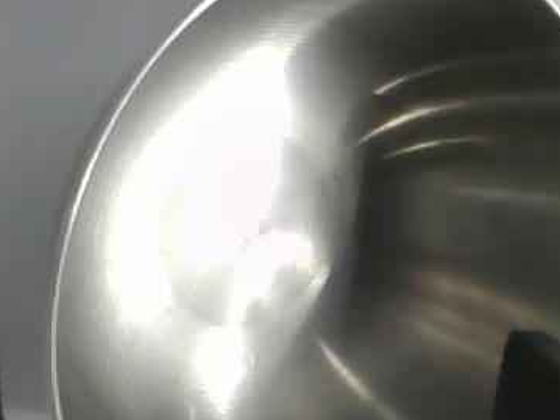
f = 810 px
- the surface at <485, 281> z distance from camera (cm): 31.2
- distance camera to the surface at <446, 21> (cm): 26.4
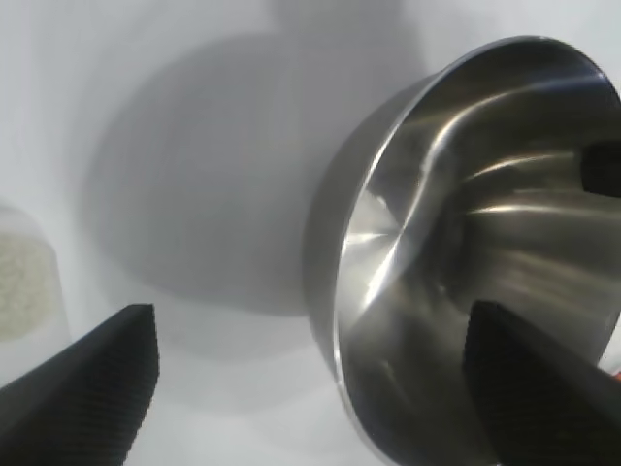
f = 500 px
- the surface at <181, 390> z distance from camera (cm): 29.7
- distance camera to the surface at <407, 27> (cm): 31.9
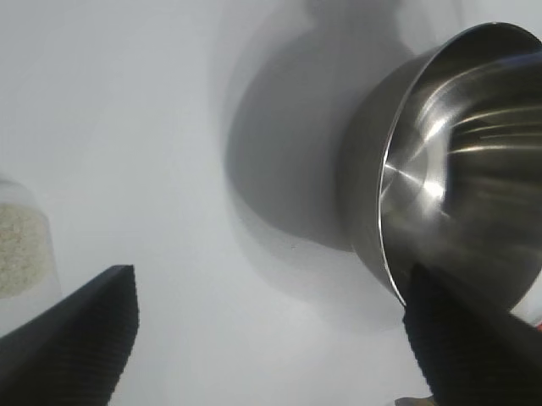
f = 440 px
- the surface at <69, 314> z distance from camera (cm): 9.1
- distance camera to the surface at <509, 350> (cm): 7.7
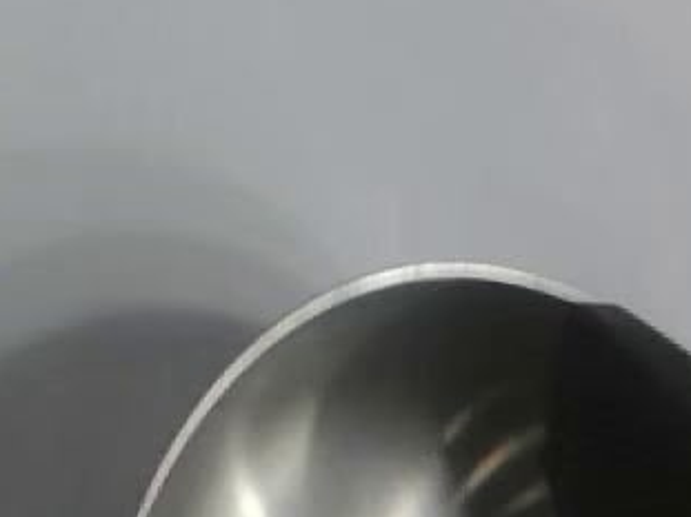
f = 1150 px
- the surface at <516, 38> z distance from camera (cm): 46.9
- distance camera to the surface at <96, 80> (cm): 39.2
